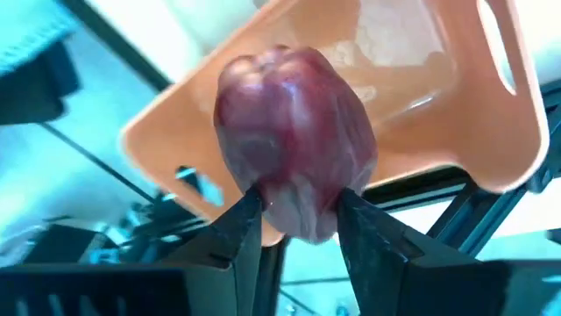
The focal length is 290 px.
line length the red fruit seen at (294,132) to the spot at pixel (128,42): 0.184 m
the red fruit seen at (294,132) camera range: 0.092 m
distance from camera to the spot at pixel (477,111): 0.158 m
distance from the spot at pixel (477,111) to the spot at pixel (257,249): 0.148 m
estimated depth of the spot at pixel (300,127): 0.091 m
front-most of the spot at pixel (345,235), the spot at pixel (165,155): the spot at pixel (345,235)
